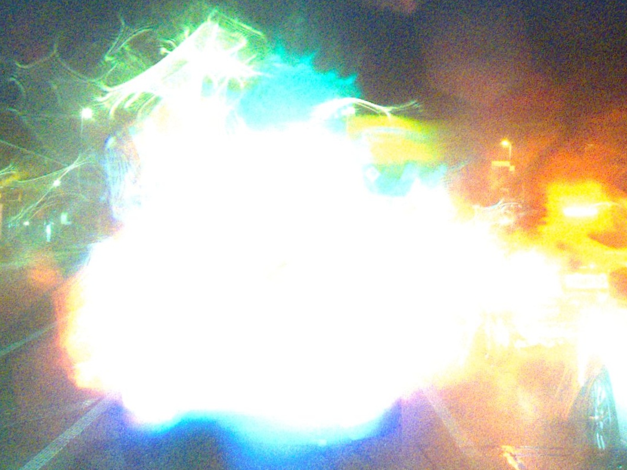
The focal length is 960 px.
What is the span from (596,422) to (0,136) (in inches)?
1973

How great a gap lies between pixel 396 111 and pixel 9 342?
39136mm

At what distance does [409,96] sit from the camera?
49850 millimetres

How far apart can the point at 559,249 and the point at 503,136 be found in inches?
1536

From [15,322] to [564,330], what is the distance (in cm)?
881

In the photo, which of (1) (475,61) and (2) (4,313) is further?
(1) (475,61)

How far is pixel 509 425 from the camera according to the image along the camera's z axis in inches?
294

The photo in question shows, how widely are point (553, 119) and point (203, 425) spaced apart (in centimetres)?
4391

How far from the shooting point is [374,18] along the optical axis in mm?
48967

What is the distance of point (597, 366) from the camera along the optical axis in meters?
6.57

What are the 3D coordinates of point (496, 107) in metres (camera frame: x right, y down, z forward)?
(9.35, -6.20, 48.97)

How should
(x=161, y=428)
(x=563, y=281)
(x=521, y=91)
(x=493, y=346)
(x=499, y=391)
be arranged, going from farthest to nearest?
(x=521, y=91) → (x=493, y=346) → (x=563, y=281) → (x=499, y=391) → (x=161, y=428)

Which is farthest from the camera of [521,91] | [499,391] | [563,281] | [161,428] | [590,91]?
[521,91]

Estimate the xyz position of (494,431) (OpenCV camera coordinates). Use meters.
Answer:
(1.33, 1.37, 7.06)

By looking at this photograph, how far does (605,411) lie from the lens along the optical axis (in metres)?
6.29

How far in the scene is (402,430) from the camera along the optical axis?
18.4 ft

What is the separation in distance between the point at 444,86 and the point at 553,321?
40.6m

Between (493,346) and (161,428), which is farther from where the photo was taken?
(493,346)

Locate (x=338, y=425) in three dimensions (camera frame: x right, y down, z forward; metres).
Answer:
(0.14, 1.05, 5.58)

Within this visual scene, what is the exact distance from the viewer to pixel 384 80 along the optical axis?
163 feet

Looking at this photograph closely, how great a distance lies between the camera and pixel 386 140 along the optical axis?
163ft

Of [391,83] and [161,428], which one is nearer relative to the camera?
[161,428]

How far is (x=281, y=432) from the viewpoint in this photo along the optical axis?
5457mm
